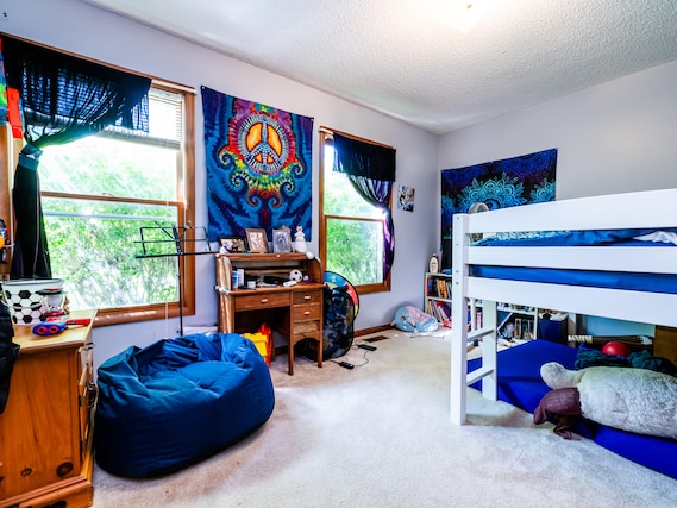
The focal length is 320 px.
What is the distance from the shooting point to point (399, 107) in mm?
3591

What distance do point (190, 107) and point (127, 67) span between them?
44 cm

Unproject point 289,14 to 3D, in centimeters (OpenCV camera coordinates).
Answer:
(-33, -158, 213)

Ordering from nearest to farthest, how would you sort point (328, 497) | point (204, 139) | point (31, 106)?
1. point (328, 497)
2. point (31, 106)
3. point (204, 139)

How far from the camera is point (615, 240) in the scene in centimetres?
126

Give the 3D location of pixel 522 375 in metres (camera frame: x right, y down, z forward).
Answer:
(1.24, 0.82, 2.20)

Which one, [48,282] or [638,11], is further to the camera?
[638,11]

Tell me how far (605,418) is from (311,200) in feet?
8.53

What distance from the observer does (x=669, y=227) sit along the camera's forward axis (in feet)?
3.83

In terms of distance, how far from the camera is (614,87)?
9.84 ft

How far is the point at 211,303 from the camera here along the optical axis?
2611 millimetres

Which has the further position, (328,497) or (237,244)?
(237,244)

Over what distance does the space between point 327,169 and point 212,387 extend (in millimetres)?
2430

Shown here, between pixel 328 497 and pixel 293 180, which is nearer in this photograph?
pixel 328 497

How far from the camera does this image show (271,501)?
1267 mm

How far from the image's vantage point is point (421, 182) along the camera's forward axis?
426cm

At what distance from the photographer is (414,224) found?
419 centimetres

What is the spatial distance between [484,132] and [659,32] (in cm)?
170

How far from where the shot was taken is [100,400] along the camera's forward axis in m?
1.45

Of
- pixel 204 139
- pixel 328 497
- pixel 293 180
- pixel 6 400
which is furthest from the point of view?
pixel 293 180

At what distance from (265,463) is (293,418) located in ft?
1.31

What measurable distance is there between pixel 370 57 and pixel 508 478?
287cm

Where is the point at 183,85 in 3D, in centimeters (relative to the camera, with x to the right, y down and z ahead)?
(-117, -128, 242)
